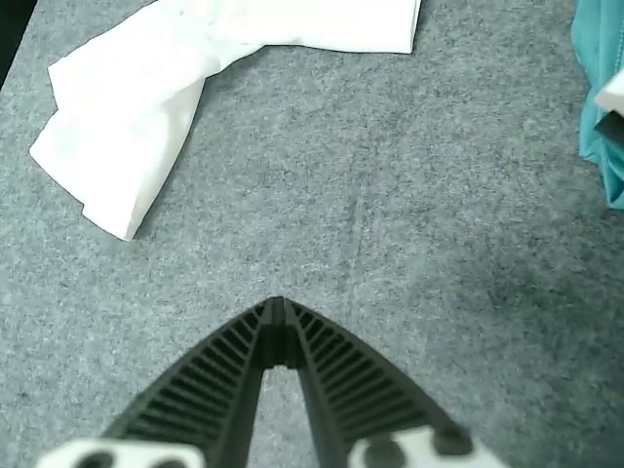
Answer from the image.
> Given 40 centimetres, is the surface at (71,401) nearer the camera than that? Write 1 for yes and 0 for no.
1
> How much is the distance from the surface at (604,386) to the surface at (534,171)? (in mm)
115 millimetres
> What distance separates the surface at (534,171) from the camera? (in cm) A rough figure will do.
25 centimetres
